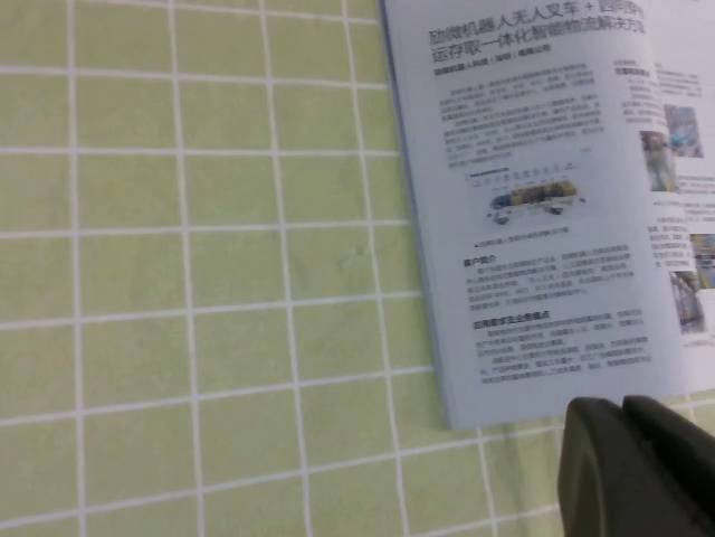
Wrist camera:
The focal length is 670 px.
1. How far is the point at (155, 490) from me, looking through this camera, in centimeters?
29.2 centimeters
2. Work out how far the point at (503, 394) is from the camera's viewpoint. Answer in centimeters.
34.0 centimeters
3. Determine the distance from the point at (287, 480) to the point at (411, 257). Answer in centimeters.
13.1 centimeters
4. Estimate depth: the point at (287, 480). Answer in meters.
0.312 meters
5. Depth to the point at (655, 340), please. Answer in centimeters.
33.3 centimeters
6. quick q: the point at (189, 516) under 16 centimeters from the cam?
no
